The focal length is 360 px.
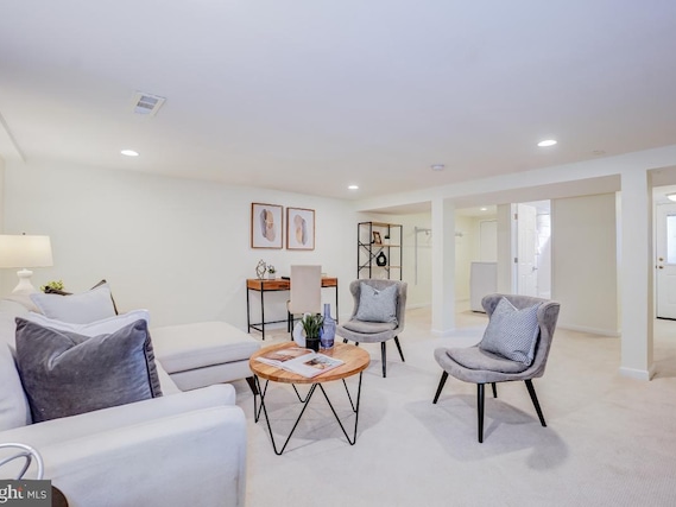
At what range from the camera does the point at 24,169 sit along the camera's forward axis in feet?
12.1

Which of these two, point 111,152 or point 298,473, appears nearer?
point 298,473

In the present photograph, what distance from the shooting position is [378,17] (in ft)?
4.77

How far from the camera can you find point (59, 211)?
12.7 feet

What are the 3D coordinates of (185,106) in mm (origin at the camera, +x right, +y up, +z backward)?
(-981, 954, -2369)

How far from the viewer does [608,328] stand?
4.78m

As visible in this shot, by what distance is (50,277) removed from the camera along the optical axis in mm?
3847

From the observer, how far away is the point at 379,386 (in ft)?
10.0

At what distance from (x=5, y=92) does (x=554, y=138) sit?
3765mm

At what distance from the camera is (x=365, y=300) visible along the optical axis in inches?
151

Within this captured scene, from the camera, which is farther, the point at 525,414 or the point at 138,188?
the point at 138,188

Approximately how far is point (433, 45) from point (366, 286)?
2.65 m

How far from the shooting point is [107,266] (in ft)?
13.5

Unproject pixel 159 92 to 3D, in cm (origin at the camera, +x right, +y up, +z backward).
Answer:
(-105, 95, -217)

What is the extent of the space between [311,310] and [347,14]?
7.38 feet

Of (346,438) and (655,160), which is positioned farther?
(655,160)

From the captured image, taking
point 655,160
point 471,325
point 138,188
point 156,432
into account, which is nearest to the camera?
point 156,432

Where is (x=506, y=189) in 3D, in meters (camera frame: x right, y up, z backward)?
(1.99, 0.75, -4.18)

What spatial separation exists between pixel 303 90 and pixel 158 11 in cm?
84

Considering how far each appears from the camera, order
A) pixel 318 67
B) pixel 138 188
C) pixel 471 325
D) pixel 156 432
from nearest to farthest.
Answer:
pixel 156 432
pixel 318 67
pixel 138 188
pixel 471 325

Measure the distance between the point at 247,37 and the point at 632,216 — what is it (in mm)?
3524

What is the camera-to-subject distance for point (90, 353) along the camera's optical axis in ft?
4.20

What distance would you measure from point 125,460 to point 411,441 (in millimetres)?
1636
